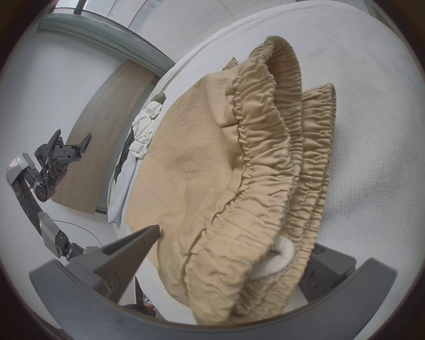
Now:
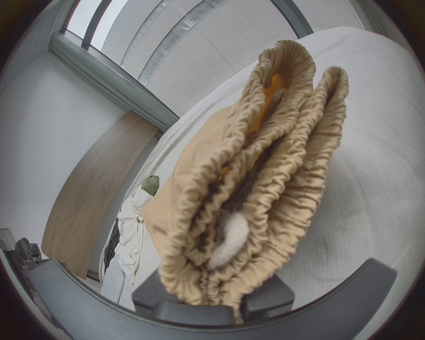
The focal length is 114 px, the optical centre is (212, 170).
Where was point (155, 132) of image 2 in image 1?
[152, 78]
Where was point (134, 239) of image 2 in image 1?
[148, 126]
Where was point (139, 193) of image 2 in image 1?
[150, 103]
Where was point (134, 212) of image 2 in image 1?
[147, 113]
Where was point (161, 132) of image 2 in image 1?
[158, 78]
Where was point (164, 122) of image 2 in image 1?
[160, 67]
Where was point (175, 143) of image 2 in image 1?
[176, 73]
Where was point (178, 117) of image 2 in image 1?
[173, 62]
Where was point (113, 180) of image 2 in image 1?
[116, 120]
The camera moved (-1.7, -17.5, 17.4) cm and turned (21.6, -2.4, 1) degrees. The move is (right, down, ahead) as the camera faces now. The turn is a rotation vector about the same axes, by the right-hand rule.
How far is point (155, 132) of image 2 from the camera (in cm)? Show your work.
Match in image 1: (152, 78)
Lens distortion: too large to triangulate
Depth ≈ 112.6 cm
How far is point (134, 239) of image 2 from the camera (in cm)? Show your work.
Match in image 1: (148, 126)
Lens distortion: too large to triangulate
Depth ≈ 21.8 cm
